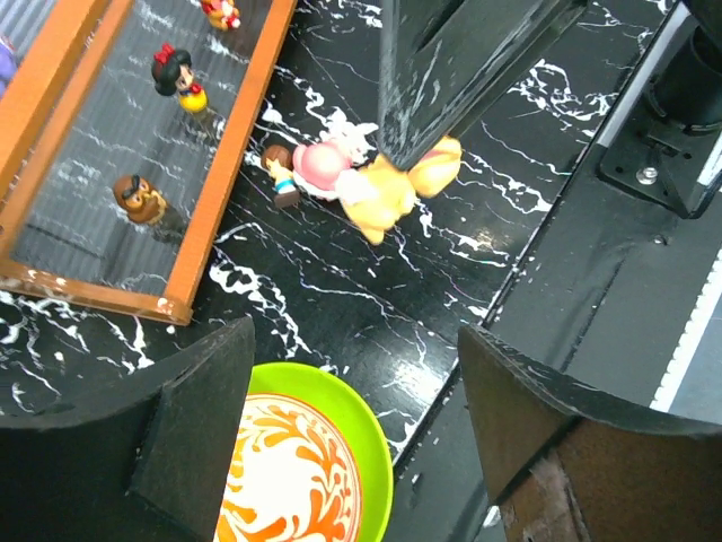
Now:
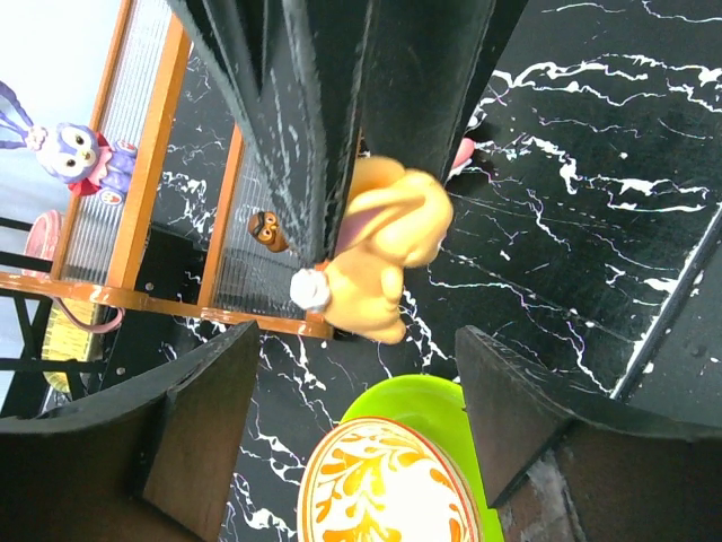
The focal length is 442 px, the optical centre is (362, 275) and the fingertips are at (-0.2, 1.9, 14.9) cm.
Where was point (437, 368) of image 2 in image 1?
[301, 360]
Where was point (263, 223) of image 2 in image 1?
[136, 187]
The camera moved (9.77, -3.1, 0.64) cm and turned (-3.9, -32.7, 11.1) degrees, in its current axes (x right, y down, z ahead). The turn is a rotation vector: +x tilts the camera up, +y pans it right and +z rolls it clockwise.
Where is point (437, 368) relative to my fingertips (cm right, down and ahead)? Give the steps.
Match in image 1: (301, 360)
Lens distortion: small
Without the rotation = (301, 360) rotated by (3.9, 32.7, -11.1) degrees = (581, 320)
Parallax in x = 581 - 437 = 144 px
Pixels from centre = 581 - 362 = 219 px
Depth = (focal length * move right - pixels from centre * move ahead) / parallax = (442 * 9.77 - 219 * 0.64) / 144 = (4318.34 - 140.16) / 144 = 4178.18 / 144 = 29.0 cm
Right of the camera = (x - centre x) * depth / focal length = (437 - 362) * 29.0 / 442 = 4.9 cm
Down from the camera = (y - centre y) * depth / focal length = (368 - 275) * 29.0 / 442 = 6.1 cm
From the fingertips = (right, down, depth) - fingertips = (4.9, 6.1, 29.0) - (-0.2, 1.9, 14.9) = (5.1, 4.2, 14.1) cm
Between the fingers? no
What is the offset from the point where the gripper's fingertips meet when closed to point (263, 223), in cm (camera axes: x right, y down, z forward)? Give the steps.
Match in image 1: (136, 187)
Lens distortion: small
Without the rotation = (136, 187) rotated by (3.9, 32.7, -11.1) degrees = (389, 184)
Parallax in x = 389 - 263 = 126 px
Pixels from centre = 389 - 362 = 27 px
Depth = (focal length * move right - pixels from centre * move ahead) / parallax = (442 * 9.77 - 27 * 0.64) / 126 = (4318.34 - 17.28) / 126 = 4301.06 / 126 = 34.1 cm
Right of the camera = (x - centre x) * depth / focal length = (263 - 362) * 34.1 / 442 = -7.6 cm
Down from the camera = (y - centre y) * depth / focal length = (223 - 275) * 34.1 / 442 = -4.0 cm
From the fingertips = (right, down, depth) - fingertips = (-7.6, -4.0, 34.1) - (-0.2, 1.9, 14.9) = (-7.4, -5.9, 19.2) cm
Between the fingers? no
